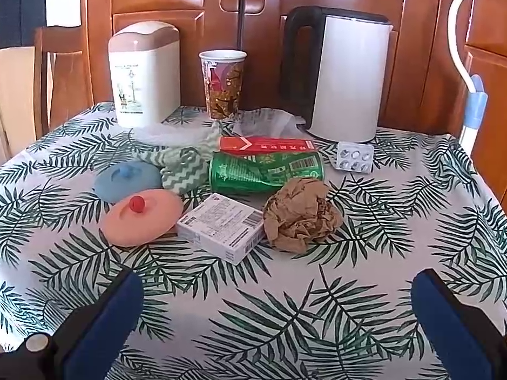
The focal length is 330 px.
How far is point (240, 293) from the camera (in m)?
0.293
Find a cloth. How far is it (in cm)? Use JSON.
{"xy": [306, 354], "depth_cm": 26.7}
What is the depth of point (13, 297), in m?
0.348
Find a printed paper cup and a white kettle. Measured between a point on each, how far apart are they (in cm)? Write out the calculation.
Printed paper cup: at (220, 66), depth ~ 57.5 cm
White kettle: at (337, 90), depth ~ 54.0 cm
Gap in the image plane ~ 21.1 cm
Depth gap = 57.5 - 54.0 = 3.5 cm
Straight-line distance = sqrt(gap in the image plane**2 + depth gap**2) = sqrt(21.1**2 + 3.5**2) = 21.4 cm
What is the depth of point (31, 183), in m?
0.419
